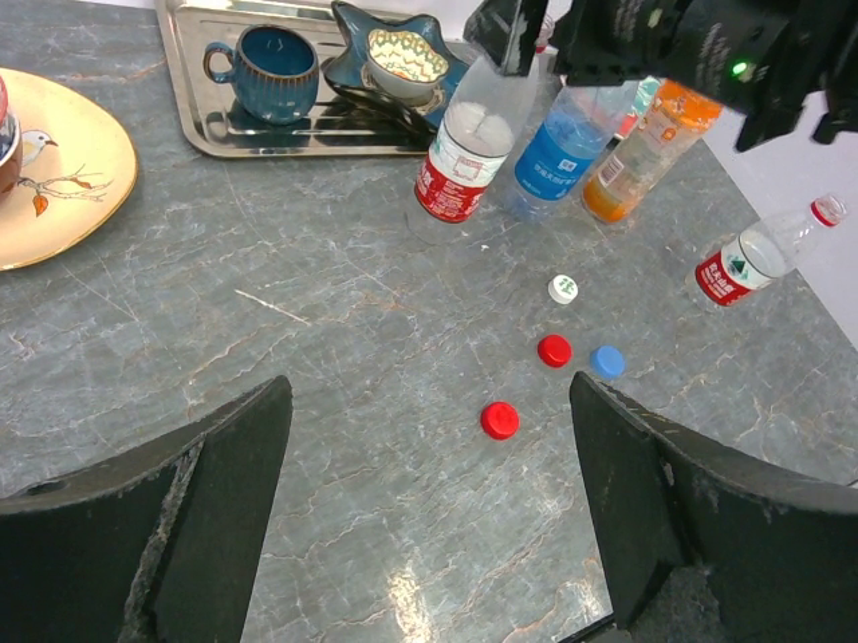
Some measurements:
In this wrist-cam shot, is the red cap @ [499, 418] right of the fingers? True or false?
True

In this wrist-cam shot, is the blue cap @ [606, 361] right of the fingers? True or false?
True

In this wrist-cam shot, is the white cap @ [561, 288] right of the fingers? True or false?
True

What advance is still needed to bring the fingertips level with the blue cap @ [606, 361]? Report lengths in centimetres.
Around 22.1 centimetres to go.

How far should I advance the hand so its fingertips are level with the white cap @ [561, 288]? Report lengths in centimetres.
Approximately 29.7 centimetres.

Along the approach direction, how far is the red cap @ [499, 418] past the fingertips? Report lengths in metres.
It's 0.141 metres.

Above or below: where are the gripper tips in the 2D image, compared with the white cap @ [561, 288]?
In the 2D image, the gripper tips are below the white cap @ [561, 288].

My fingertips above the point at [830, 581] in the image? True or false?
True.

